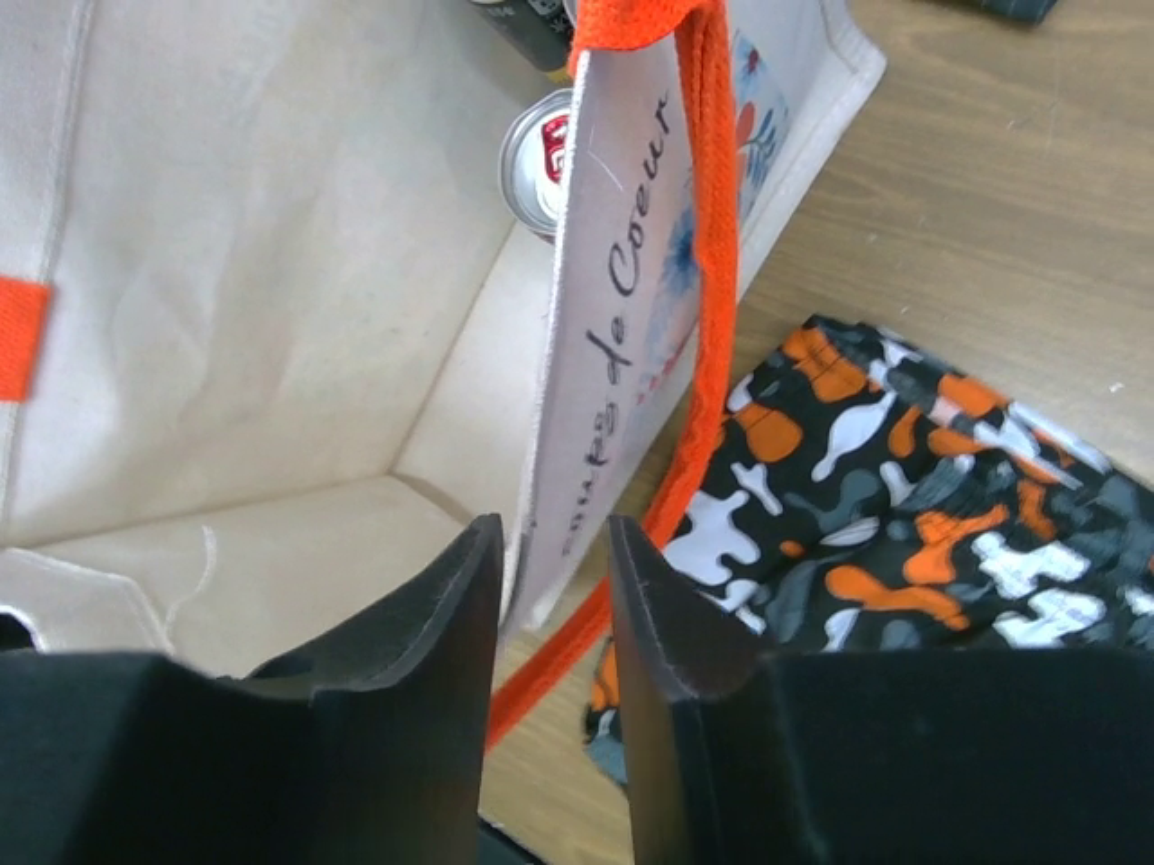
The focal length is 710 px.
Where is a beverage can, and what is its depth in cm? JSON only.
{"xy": [534, 139], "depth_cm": 25.6}
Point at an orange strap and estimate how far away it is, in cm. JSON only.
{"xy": [22, 298], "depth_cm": 20.4}
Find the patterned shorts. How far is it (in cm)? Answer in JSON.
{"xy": [884, 503], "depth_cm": 32.3}
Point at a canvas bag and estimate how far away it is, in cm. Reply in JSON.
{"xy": [291, 355], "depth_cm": 31.3}
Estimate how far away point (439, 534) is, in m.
0.362
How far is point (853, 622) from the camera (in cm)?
30.9
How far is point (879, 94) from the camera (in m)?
0.334
